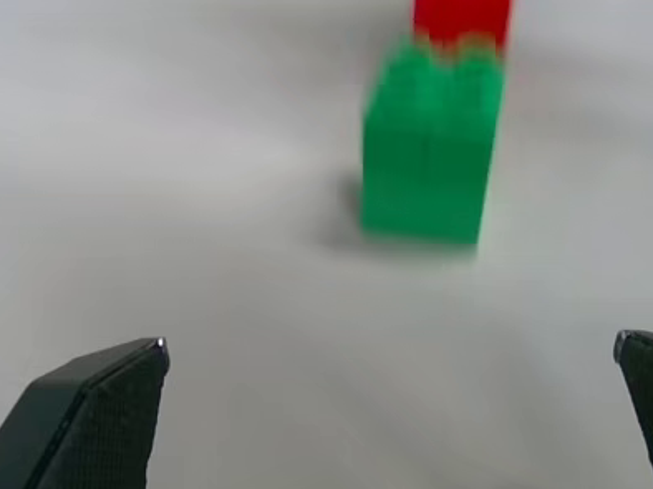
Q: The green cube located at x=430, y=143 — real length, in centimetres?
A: ~4.8 centimeters
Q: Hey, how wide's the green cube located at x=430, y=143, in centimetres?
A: ~3.1 centimeters
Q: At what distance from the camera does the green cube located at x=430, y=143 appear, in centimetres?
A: ~15.5 centimeters
